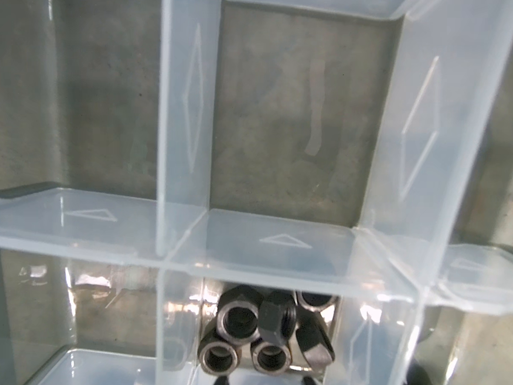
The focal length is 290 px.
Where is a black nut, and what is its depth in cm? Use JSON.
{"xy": [276, 311], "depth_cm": 11.6}
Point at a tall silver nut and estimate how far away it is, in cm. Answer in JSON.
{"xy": [240, 301], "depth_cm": 12.0}
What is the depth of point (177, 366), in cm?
9.4
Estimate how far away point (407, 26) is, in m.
0.099
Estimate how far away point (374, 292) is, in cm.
6.8
